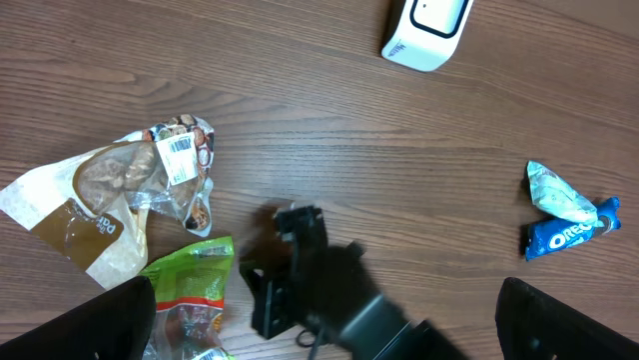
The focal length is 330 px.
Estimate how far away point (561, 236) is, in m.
0.511
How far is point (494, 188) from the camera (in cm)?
51.9
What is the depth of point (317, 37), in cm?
44.9
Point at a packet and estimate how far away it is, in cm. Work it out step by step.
Position in the image: (130, 183)
Edges: (98, 148), (142, 267)
Span in the image = √((142 − 98)² + (267 − 148)²) = 127 px
True span ≈ 13.5 cm
Depth = focal length × true span ÷ span in the image = 330 × 13.5 ÷ 127 = 35.1 cm
